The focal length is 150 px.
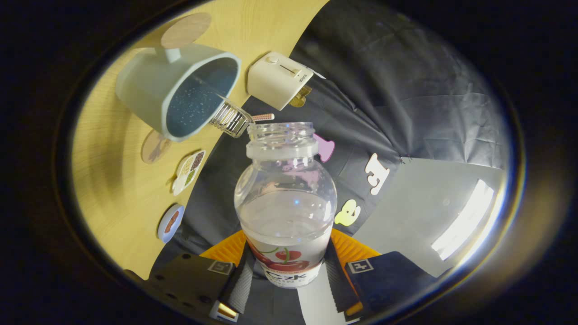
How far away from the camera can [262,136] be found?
0.08 m

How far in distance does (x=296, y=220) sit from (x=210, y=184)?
0.73 meters

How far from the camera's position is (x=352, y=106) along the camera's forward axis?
902 millimetres

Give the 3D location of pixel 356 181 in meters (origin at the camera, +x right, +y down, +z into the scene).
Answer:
(0.472, 0.111, 1.034)

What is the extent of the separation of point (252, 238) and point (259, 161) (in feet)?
0.19

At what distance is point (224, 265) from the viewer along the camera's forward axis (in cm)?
6.3

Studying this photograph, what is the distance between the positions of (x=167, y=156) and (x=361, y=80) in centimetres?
95.5

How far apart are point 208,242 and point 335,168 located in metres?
0.97

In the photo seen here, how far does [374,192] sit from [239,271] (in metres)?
1.32

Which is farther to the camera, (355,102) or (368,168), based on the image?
(368,168)

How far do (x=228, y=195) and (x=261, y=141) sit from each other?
0.73 meters

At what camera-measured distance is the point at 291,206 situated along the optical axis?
80 mm

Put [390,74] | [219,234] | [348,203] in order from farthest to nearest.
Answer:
[348,203], [219,234], [390,74]

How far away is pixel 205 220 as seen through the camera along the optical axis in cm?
66.9

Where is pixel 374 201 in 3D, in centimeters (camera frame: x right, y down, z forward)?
(74.0, 34.6, 116.8)

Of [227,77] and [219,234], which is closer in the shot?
[227,77]

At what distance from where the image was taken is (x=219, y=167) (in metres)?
0.68

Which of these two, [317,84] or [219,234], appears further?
[317,84]

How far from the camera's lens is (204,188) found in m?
0.66

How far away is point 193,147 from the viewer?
315 mm

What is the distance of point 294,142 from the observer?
0.264 ft

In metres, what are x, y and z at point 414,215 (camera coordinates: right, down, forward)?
(1.306, 0.588, 1.106)

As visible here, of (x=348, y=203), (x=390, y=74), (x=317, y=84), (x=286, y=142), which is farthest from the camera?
(x=348, y=203)
